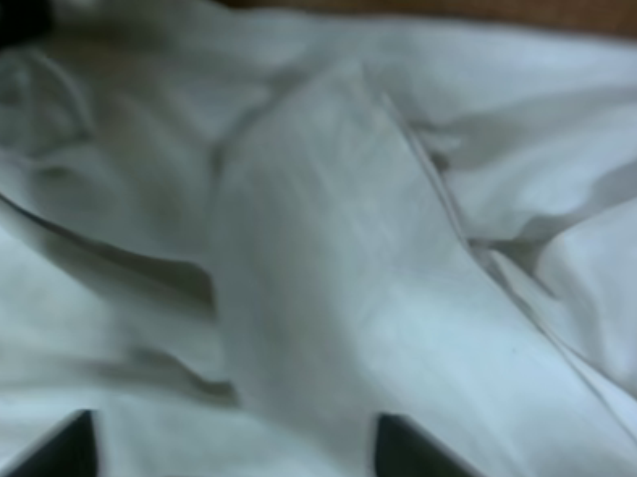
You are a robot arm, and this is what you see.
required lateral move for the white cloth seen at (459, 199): right
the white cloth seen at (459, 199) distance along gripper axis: 7.4 centimetres
